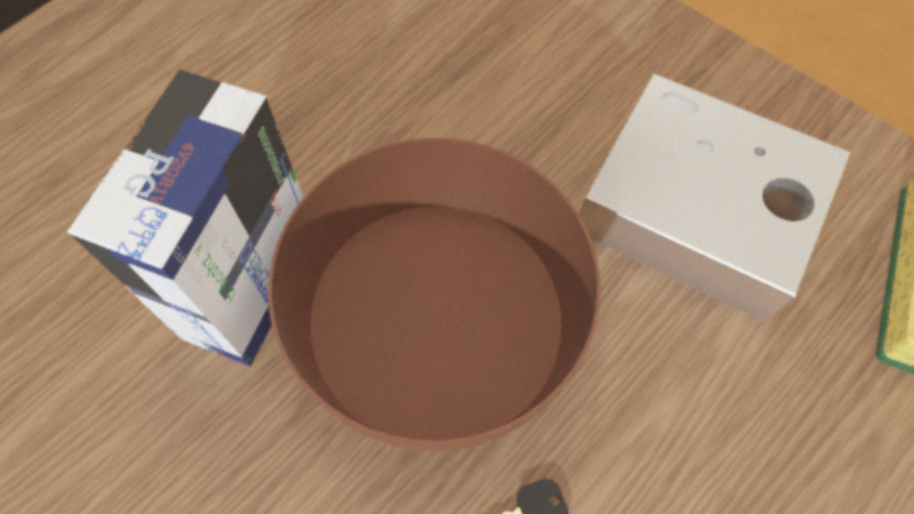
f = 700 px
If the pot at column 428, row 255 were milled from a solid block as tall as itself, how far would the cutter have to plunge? 46 mm
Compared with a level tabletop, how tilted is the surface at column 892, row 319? 89°
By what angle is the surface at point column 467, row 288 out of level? 0°
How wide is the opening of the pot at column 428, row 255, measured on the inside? 124 mm
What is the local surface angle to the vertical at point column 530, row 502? 90°
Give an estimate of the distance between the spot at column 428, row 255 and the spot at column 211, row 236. 116 mm
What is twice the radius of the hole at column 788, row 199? 22 mm
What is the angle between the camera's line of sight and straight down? 25°
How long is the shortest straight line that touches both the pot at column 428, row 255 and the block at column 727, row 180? 17 mm
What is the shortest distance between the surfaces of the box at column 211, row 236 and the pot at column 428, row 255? 4 mm
